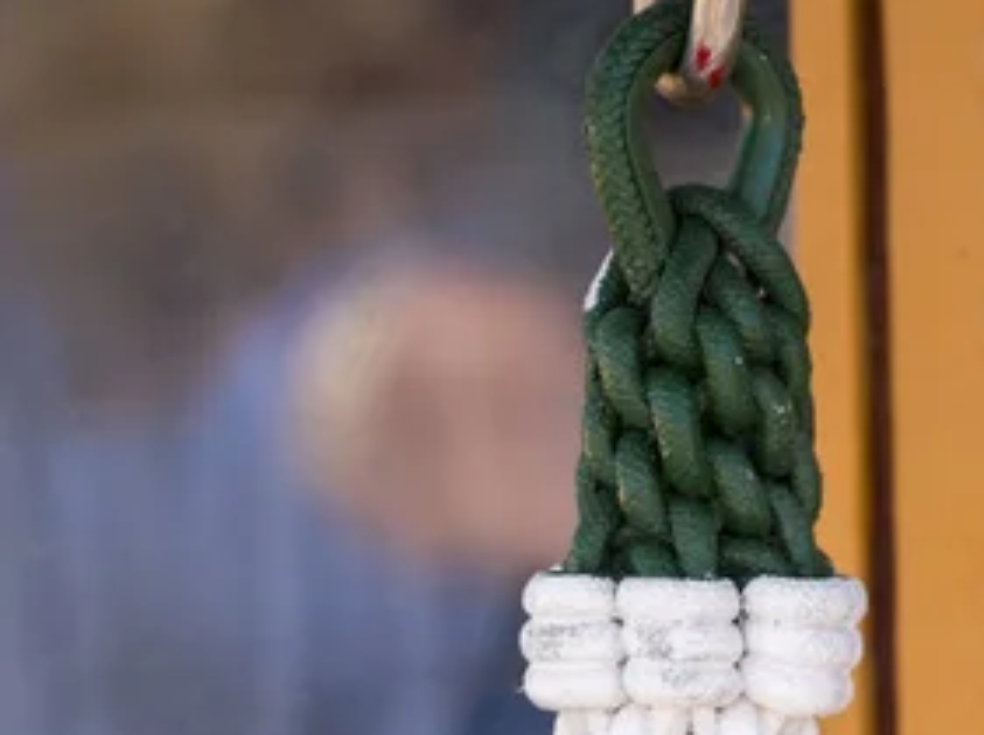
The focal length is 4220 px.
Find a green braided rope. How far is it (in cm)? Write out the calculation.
Position in the image: (698, 341)
Edge pixels: (684, 5), (705, 579)
Apparent size = √((705 - 684)² + (579 - 5)²) = 574 px
True size ≈ 9.3 cm
Distance = focal length × true size / apparent size = 4220 × 9.3 / 574 = 68.4 cm
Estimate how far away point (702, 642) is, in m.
0.67
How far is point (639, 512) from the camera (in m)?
0.68
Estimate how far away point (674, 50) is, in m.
0.68
